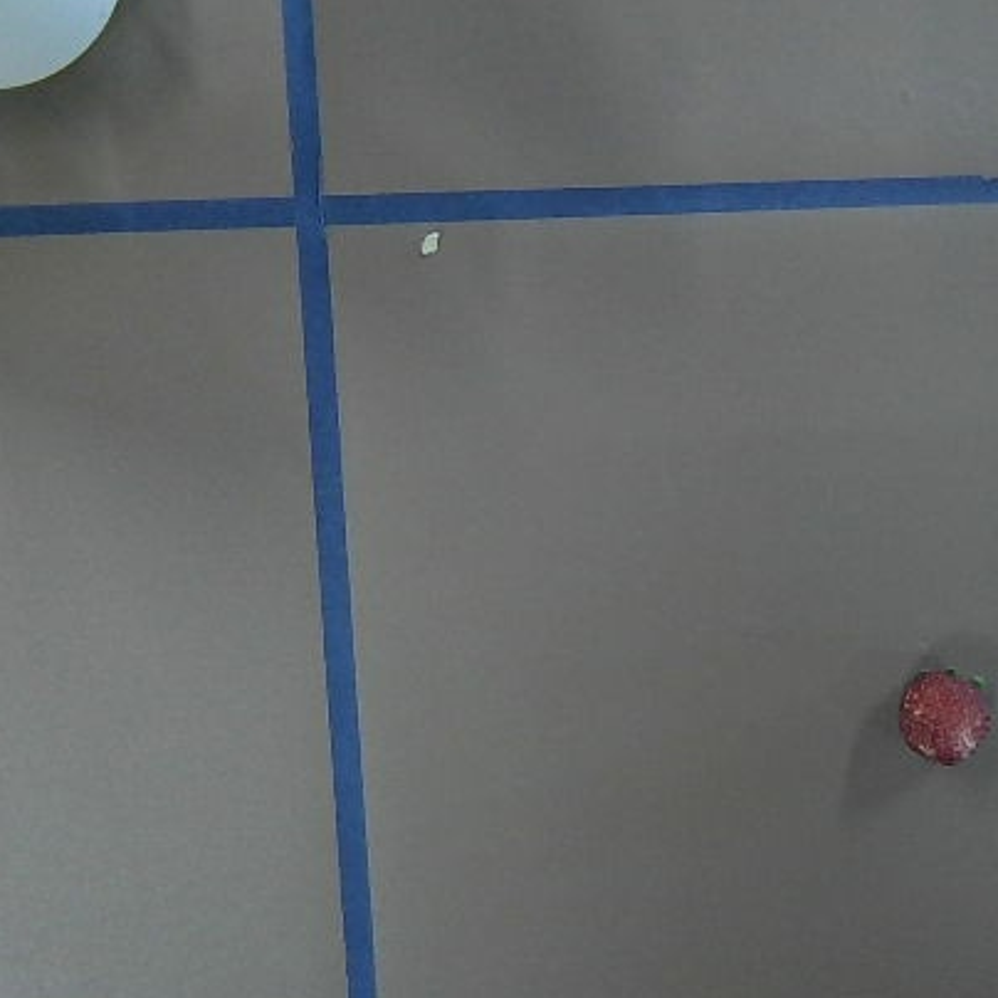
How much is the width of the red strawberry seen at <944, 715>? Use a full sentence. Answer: A gripper closing on the red strawberry seen at <944, 715> needs an opening of about 2.9 centimetres.
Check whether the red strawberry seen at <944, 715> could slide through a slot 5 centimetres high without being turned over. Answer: Yes.
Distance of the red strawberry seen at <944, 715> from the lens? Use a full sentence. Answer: The camera is separated from the red strawberry seen at <944, 715> by 38.2 centimetres.
